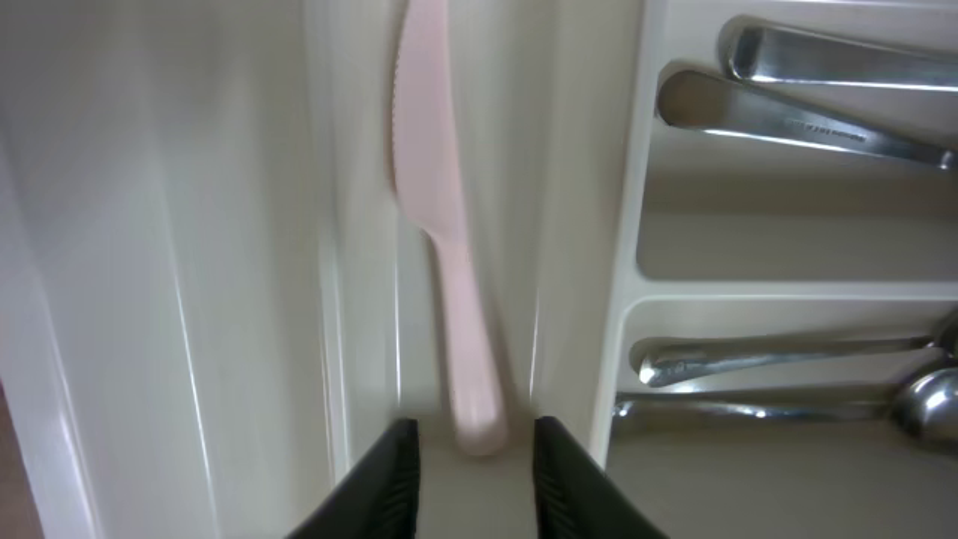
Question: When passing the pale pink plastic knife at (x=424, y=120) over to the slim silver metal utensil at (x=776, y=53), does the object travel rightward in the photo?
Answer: Yes

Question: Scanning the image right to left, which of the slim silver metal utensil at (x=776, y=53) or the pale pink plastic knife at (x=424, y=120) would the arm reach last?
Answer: The pale pink plastic knife

